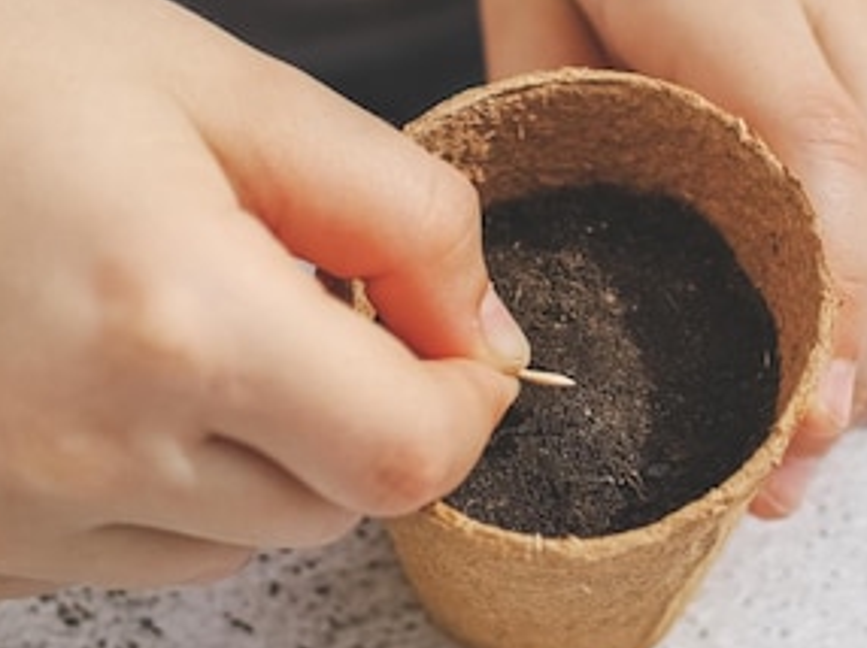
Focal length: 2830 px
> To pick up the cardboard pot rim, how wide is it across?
It's about 6.0 cm across.
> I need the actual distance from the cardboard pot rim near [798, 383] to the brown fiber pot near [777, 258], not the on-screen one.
The distance is about 2.3 cm.
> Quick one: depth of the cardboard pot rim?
37.6 cm.
